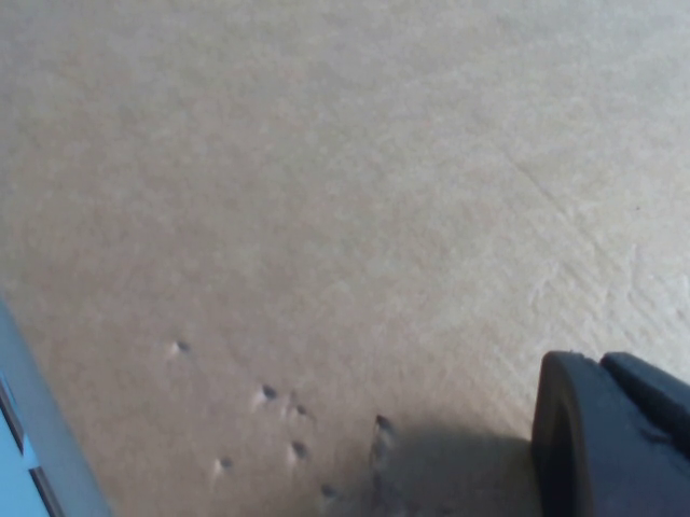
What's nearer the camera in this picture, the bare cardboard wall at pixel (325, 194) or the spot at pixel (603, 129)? the bare cardboard wall at pixel (325, 194)
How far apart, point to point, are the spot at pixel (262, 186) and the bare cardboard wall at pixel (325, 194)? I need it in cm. around 1.4 cm
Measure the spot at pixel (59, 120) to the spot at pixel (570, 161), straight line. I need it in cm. around 12.4 cm
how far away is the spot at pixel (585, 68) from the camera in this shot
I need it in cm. around 19.1 cm
